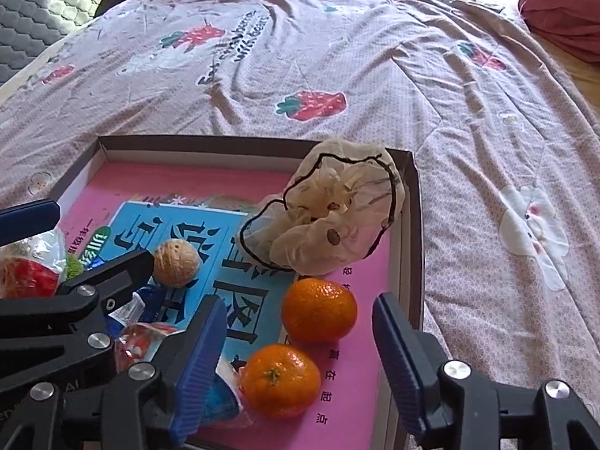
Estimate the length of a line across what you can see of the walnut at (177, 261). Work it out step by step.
Actual size ≈ 3.1 cm
Edges: (177, 238), (177, 287)
Size in pixels = 287 − 238 = 49 px
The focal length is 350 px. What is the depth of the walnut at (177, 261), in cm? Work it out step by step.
Distance from the camera = focal length × actual size ÷ size in pixels = 350 × 3.1 ÷ 49 = 22.1 cm
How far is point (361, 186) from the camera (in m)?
0.196
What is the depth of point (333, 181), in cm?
21.0
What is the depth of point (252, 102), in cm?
37.7
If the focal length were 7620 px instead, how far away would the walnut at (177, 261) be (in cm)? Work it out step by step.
Distance from the camera = focal length × actual size ÷ size in pixels = 7620 × 3.1 ÷ 49 = 482.1 cm
